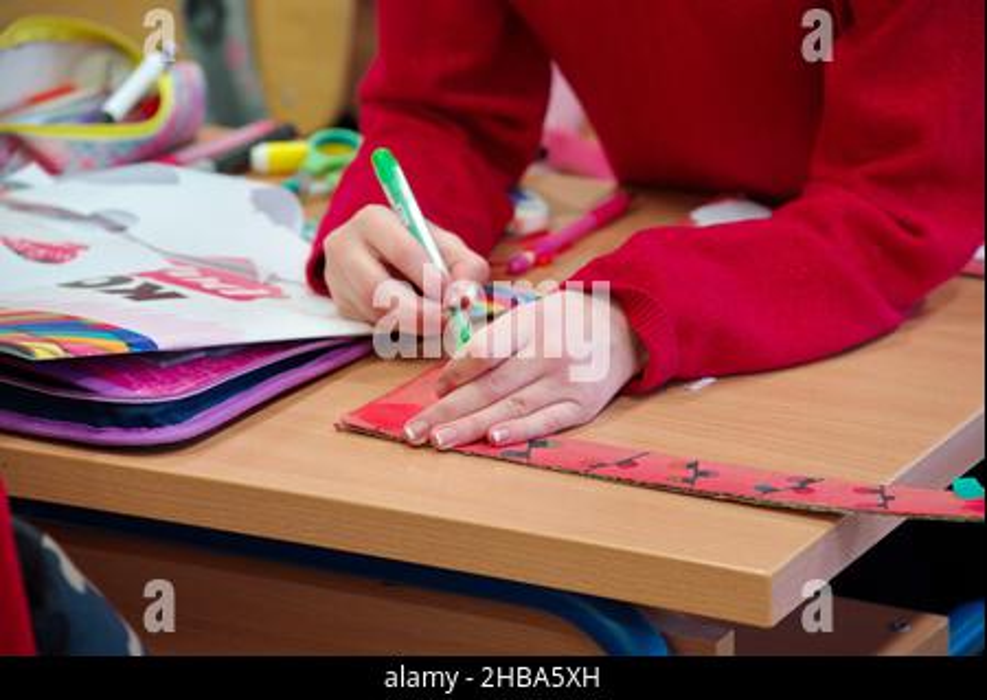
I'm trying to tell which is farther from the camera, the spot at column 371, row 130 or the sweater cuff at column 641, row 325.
The spot at column 371, row 130
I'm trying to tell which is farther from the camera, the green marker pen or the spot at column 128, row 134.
The spot at column 128, row 134
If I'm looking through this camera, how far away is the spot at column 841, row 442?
Approximately 1.65 metres
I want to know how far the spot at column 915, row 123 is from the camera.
Approximately 1.82 metres
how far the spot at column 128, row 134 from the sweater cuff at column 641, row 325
Approximately 0.53 metres
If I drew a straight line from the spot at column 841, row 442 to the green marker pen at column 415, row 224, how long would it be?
Approximately 0.31 metres
